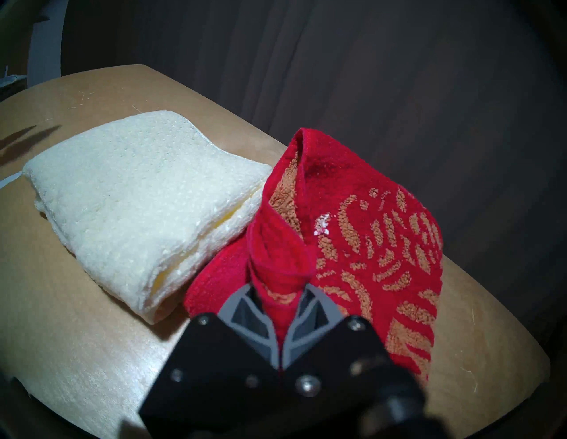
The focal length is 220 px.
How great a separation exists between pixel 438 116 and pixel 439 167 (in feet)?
0.55

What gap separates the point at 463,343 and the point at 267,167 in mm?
288

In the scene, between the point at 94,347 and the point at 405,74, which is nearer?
the point at 94,347

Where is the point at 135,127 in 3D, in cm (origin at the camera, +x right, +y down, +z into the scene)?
(-13.2, -8.2, 17.9)

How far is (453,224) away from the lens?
0.72 meters

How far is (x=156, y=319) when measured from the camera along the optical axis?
0.12 m

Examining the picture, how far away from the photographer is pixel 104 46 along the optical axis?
123.6cm

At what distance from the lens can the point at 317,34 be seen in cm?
69.3

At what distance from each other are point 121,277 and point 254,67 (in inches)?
40.30

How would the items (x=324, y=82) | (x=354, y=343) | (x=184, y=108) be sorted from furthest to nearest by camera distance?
(x=324, y=82)
(x=184, y=108)
(x=354, y=343)

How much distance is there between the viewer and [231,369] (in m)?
0.06

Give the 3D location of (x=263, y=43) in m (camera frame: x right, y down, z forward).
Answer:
(-0.067, -0.711, 0.794)

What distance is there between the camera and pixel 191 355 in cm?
6.1

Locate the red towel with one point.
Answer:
(368, 239)

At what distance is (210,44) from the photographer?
3.022ft

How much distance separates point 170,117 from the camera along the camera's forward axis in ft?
0.70

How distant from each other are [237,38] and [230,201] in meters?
1.04

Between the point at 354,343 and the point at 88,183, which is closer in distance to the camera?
the point at 354,343
